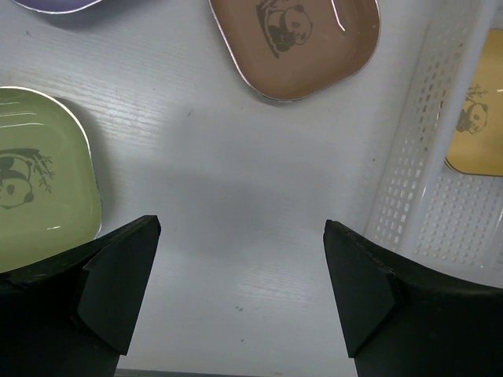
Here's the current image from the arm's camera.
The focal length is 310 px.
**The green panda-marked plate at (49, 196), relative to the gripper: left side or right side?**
Left

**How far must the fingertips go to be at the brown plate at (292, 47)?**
Approx. 22.1 centimetres

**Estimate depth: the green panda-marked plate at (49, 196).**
Approx. 27.0 centimetres

